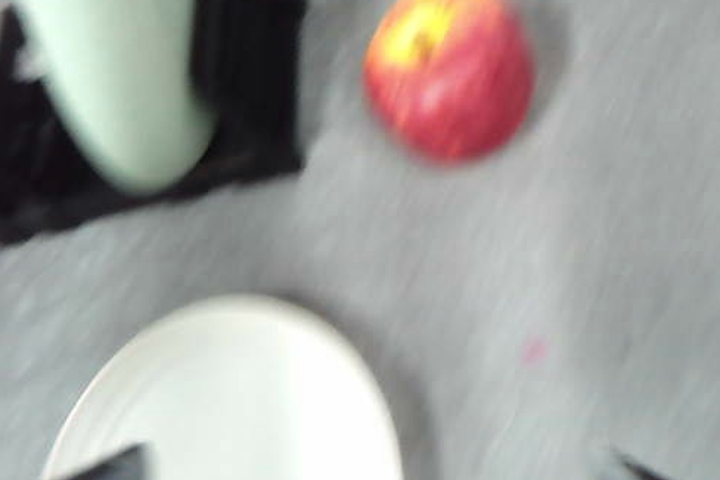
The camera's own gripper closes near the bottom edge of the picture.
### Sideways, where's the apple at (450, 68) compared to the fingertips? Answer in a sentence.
Measured left/right from the fingertips, the apple at (450, 68) sits 27 millimeters right.

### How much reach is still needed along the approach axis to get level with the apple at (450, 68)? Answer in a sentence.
To be level with the apple at (450, 68), the gripper must still advance 177 millimeters.

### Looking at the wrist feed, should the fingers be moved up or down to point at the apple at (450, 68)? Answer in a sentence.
To point straight at the apple at (450, 68), the robot's hand shifts in its camera picture up.

